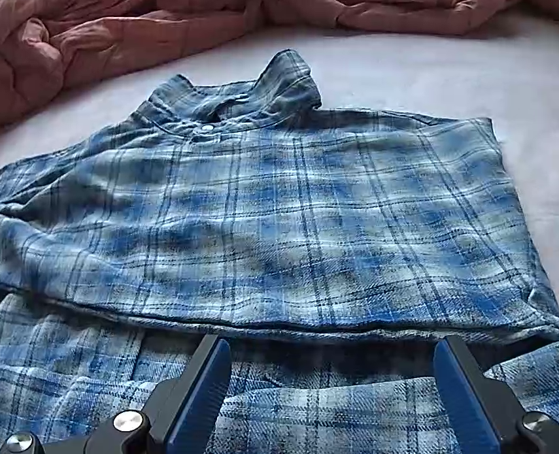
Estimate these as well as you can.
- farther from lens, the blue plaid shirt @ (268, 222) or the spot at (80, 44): spot at (80, 44)
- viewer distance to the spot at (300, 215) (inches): 11.2
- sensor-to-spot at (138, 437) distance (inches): 2.9
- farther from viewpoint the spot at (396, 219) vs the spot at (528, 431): spot at (396, 219)
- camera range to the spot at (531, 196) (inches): 10.7
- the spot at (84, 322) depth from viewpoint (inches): 9.3
